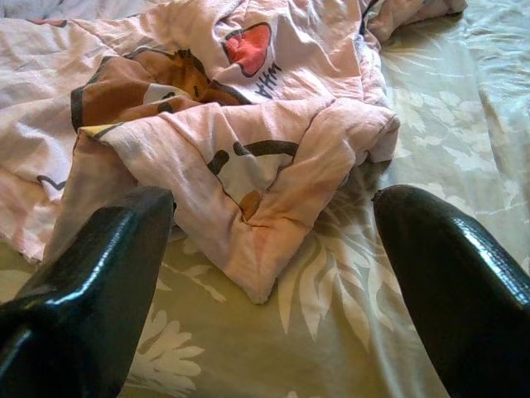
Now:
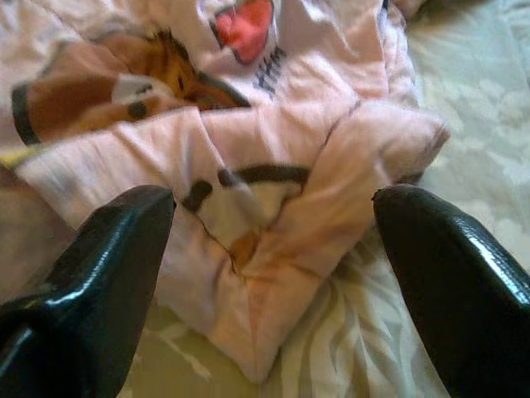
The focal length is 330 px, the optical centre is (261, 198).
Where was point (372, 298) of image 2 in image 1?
[347, 248]
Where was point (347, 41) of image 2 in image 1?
[330, 60]
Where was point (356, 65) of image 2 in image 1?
[337, 78]
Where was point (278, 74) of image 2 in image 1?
[275, 84]
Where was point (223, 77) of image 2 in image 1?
[231, 85]
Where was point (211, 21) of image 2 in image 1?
[223, 42]
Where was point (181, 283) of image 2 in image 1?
[206, 223]
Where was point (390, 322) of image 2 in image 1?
[361, 266]
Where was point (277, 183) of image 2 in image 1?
[274, 155]
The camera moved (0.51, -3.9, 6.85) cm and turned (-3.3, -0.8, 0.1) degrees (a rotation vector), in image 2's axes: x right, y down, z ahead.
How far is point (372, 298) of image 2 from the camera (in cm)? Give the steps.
Match in image 1: (347, 248)
Lens distortion: small
Without the rotation = (347, 248) rotated by (3.3, 0.8, -0.1) degrees = (351, 229)
Disparity in y = 229 - 298 = -69 px
Pixels from centre = 229 - 198 = 31 px
Depth = (focal length * move down - pixels from centre * move ahead) / disparity = (330 * (-3.9) - 31 * 6.85) / (-69) = (-1287 - 212.35) / (-69) = -1499.35 / (-69) = 21.7 cm
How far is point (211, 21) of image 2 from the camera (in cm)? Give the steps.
Match in image 1: (223, 42)
Lens distortion: small
Without the rotation = (223, 42) rotated by (3.3, 0.8, -0.1) degrees = (226, 18)
Disparity in x = 226 - 211 = 15 px
Pixels from centre = 226 - 261 = -35 px
Depth = (focal length * move right - pixels from centre * move ahead) / disparity = (330 * 0.51 - (-35) * 6.85) / 15 = (168.3 - (-239.75)) / 15 = 408.05 / 15 = 27.2 cm
